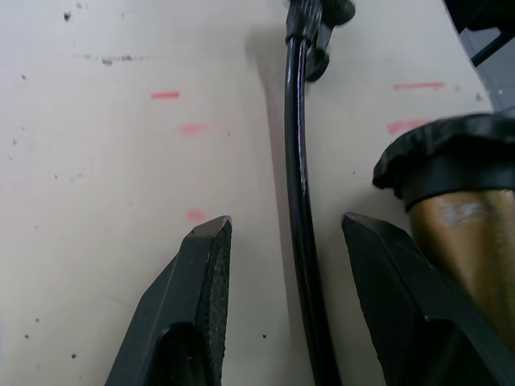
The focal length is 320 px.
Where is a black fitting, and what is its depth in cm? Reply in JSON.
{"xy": [304, 12], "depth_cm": 12.2}
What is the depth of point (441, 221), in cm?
8.3
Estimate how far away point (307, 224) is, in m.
0.106
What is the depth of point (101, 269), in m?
0.104
